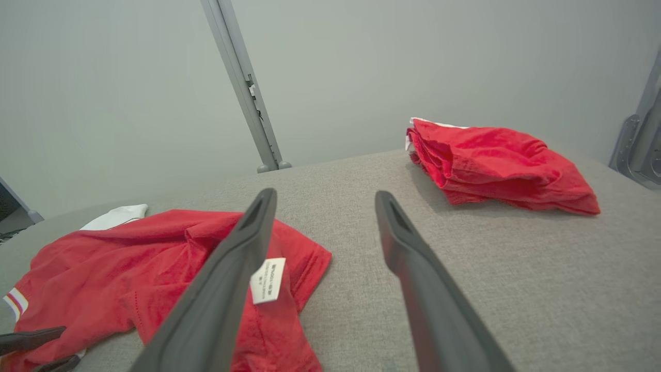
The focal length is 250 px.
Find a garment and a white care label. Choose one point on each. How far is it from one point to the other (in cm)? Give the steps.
Garment: at (485, 163), depth ≈ 23.7 cm
White care label: at (267, 277), depth ≈ 15.2 cm
Difference in the image plane ≈ 20.0 cm
Depth difference = 23.7 − 15.2 = 8.5 cm
Distance = √(difference in the image plane² + depth difference²) = √(20.0² + 8.5²) = 21.7 cm
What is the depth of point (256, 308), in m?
0.158
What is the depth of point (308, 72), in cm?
64.8
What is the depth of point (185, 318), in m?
0.056
